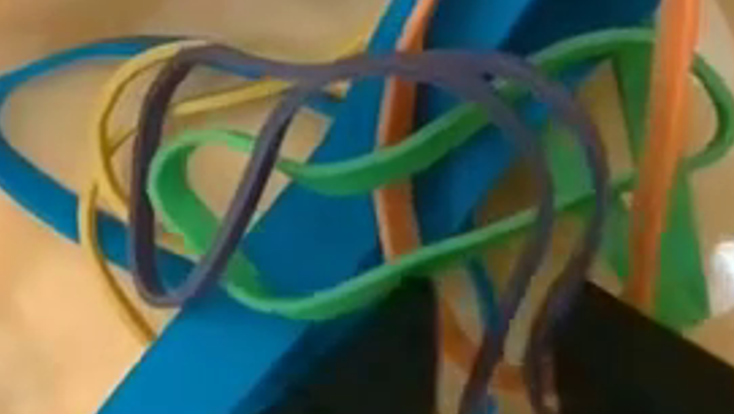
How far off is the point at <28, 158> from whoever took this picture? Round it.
Depth: 14 cm.
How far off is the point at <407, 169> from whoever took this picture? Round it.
Depth: 10 cm.
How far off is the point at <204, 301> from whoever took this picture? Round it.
Depth: 11 cm.
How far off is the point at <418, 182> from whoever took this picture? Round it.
Depth: 10 cm.
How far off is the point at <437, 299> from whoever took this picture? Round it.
Depth: 10 cm.
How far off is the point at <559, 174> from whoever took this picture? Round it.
Depth: 10 cm.
